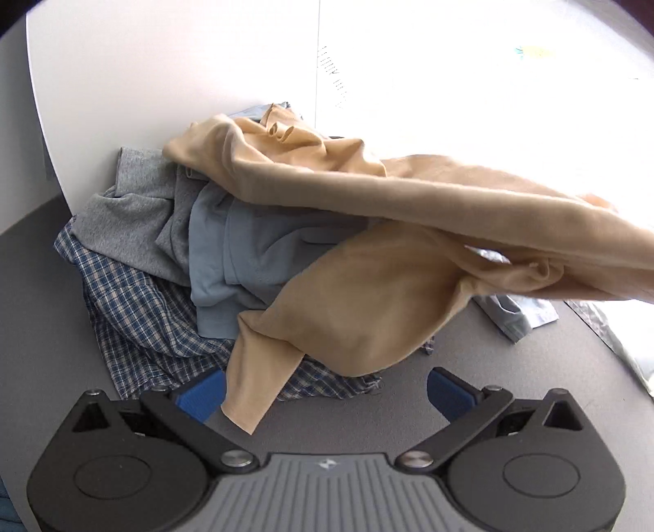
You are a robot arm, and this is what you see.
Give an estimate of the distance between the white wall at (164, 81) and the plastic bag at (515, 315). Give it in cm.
Approx. 49.7 cm.

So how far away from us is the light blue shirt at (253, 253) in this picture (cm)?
Approx. 24.9 cm.

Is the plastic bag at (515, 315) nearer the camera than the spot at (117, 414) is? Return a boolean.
False

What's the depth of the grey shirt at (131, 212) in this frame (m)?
Approx. 0.223 m.

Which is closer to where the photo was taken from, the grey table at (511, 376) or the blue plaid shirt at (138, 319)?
The blue plaid shirt.

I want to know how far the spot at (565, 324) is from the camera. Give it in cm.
Approx. 40.1 cm.

